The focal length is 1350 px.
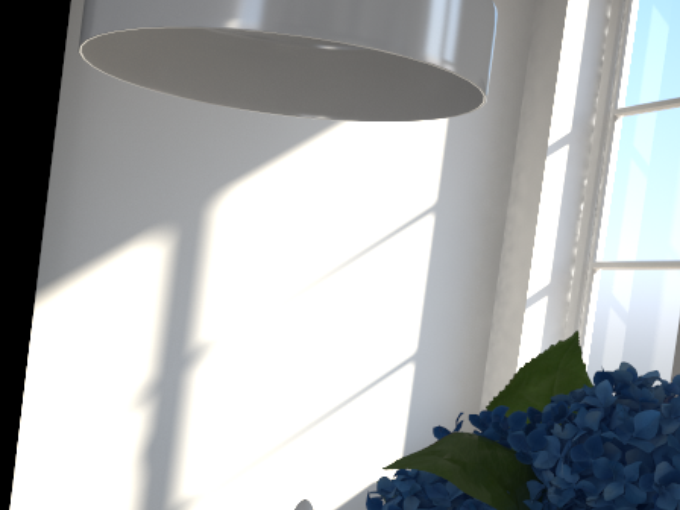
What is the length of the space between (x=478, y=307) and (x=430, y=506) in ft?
11.8

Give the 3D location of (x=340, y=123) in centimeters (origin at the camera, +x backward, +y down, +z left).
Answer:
(-411, -39, 0)

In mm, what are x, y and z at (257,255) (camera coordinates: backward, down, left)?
(-3985, 3, 244)

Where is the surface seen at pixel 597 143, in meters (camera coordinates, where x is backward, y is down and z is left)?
(-4.26, -0.33, -0.78)

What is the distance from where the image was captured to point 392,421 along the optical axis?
418cm

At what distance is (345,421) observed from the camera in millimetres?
4106

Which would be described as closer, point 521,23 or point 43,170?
point 43,170

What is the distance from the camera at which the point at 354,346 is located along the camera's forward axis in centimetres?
412

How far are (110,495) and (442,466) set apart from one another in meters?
3.24

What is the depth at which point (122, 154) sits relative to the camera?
381 cm

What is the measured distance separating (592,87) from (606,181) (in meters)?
0.30

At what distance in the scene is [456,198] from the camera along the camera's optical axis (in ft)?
14.0

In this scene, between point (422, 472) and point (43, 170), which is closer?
point (422, 472)

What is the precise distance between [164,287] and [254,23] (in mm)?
2829

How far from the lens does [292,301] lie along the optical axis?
4.03m

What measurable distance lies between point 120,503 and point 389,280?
3.53 feet

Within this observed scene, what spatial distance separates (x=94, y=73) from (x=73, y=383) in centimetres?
87

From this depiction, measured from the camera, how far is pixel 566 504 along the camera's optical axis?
69cm

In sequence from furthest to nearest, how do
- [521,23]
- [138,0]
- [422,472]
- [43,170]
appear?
[521,23] → [43,170] → [138,0] → [422,472]

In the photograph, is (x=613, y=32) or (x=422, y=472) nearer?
(x=422, y=472)

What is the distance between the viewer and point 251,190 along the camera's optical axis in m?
3.98

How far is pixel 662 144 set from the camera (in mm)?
4036

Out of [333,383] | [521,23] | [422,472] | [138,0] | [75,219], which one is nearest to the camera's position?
[422,472]
